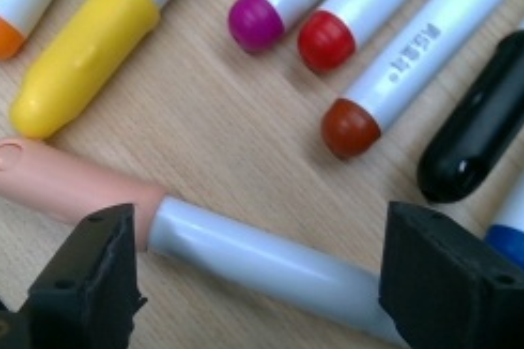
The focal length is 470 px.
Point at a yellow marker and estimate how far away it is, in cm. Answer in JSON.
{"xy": [118, 16], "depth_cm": 11.9}
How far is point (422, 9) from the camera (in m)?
0.12
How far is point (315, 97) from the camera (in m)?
0.13
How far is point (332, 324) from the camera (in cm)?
12.4
